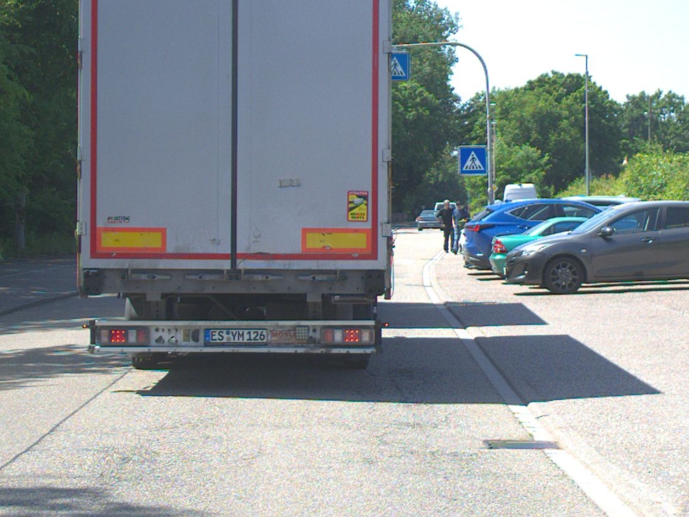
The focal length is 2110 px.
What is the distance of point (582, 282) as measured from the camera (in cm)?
3457

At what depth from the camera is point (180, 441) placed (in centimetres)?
1404

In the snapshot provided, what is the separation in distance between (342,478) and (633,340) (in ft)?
38.4

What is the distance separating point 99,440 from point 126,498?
2894 mm

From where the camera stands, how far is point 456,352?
22.4 metres

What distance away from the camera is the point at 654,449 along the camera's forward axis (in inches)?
538

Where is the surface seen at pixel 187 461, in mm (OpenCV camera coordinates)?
(-957, 1227, 12846)

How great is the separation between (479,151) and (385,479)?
1865 inches

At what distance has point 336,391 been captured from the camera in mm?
17703

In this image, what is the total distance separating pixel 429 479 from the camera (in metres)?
12.2

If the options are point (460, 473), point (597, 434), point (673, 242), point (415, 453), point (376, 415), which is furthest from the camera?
point (673, 242)

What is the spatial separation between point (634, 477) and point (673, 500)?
91 cm

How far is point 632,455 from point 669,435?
3.30 feet

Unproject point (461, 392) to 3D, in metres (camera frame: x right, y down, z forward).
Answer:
(1.00, 1.13, 17.96)

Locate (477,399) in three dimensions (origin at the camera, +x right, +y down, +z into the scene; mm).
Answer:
(1098, 1154, 17362)

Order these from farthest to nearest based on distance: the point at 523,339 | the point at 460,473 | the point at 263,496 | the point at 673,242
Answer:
the point at 673,242
the point at 523,339
the point at 460,473
the point at 263,496

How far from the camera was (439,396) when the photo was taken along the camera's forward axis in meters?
17.5

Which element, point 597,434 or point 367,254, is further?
point 367,254

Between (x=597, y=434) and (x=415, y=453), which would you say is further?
(x=597, y=434)

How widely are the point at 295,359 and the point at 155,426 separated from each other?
217 centimetres

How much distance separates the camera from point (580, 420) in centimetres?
1565

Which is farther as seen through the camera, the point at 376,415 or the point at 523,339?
the point at 523,339

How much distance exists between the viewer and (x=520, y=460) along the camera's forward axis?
13.5m
